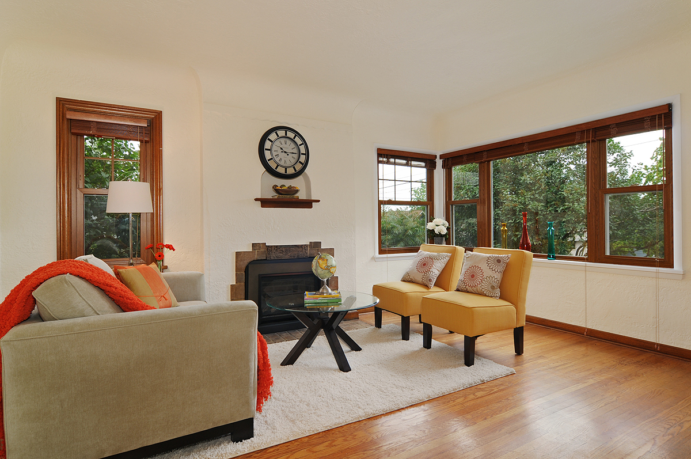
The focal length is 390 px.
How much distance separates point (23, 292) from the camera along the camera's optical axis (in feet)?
5.17

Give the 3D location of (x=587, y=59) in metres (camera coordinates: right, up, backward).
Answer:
(2.12, 1.50, -3.46)

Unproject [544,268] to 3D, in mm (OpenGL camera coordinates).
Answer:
(2115, -416, -4184)

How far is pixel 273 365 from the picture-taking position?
2934 millimetres

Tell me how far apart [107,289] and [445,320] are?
2.34 metres

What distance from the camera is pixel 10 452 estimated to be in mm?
1454

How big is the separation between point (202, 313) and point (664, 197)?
3.71 m

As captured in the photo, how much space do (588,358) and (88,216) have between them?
4.40 meters

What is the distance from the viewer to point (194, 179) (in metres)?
3.86

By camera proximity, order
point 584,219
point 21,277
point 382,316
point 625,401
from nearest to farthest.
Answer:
point 625,401
point 21,277
point 584,219
point 382,316

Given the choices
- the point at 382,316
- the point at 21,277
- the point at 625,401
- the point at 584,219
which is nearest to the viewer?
the point at 625,401

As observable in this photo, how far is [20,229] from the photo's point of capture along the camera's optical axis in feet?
10.5

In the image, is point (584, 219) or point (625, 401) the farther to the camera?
point (584, 219)

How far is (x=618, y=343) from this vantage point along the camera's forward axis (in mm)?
3494

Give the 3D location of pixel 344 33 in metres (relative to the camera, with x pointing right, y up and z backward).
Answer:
(-0.01, 1.51, -3.04)

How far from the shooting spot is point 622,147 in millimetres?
3607

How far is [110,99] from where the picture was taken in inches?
139

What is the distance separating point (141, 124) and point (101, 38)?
773 mm

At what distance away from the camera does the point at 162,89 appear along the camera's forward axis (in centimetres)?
375

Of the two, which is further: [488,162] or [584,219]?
[488,162]

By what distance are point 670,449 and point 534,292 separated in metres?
2.54

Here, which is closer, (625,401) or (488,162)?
(625,401)

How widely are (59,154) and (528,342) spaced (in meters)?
4.42
